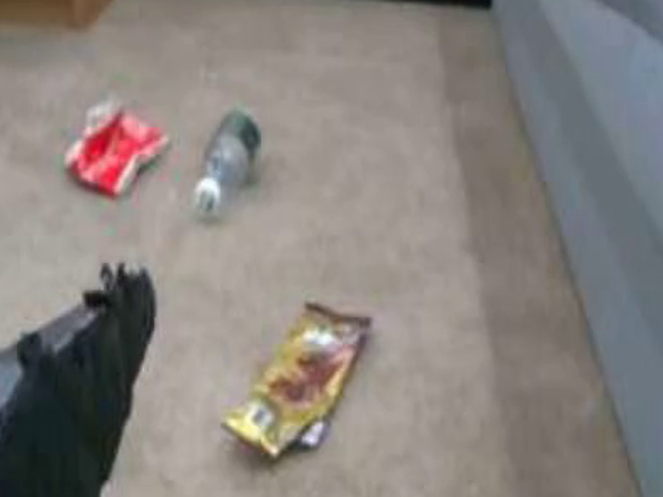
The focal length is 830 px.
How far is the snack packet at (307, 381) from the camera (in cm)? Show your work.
Actual span ≈ 7.8 cm
Endpoints: (273, 356), (337, 402)
Span in the image = √((337 − 273)² + (402 − 356)²) = 79 px
Depth = focal length × actual span ÷ span in the image = 830 × 7.8 ÷ 79 = 81.9 cm
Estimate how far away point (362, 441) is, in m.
0.754
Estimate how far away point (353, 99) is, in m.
1.408
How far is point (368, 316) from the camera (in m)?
0.908
